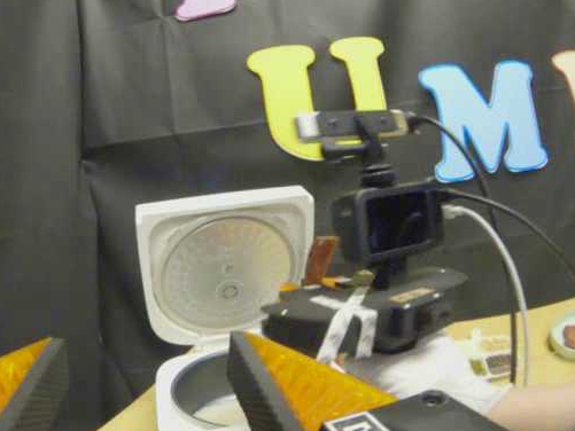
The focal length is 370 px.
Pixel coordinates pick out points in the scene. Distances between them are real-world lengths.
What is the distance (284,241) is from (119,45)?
2.819 ft

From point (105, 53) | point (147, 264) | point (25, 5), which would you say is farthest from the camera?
point (105, 53)

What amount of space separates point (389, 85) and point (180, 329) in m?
0.786

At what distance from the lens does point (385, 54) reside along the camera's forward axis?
2.811 ft

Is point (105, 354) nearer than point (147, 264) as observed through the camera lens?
No

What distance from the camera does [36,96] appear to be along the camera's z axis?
2.441ft

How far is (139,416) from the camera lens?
0.500 m

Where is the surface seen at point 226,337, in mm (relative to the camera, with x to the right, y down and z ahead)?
(-87, 233, 585)

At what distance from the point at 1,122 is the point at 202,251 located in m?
0.626

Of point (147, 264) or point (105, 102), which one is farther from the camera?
point (105, 102)

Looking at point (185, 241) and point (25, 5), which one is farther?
point (25, 5)

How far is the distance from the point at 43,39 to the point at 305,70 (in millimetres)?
755

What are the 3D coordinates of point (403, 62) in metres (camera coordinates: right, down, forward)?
(0.338, -0.419, 0.858)

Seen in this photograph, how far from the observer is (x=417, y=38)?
2.765 ft

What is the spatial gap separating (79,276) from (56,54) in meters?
0.762

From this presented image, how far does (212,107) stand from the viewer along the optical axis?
0.913 metres

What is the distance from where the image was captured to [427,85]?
2.800ft

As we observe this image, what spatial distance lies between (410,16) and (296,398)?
3.398 ft

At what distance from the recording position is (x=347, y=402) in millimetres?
104

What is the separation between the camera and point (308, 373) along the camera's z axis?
0.409ft

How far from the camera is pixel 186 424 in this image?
401mm

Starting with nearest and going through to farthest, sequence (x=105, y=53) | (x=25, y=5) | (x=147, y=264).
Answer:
(x=147, y=264)
(x=25, y=5)
(x=105, y=53)

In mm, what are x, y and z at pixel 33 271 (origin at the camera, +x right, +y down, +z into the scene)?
(-597, 175, 729)
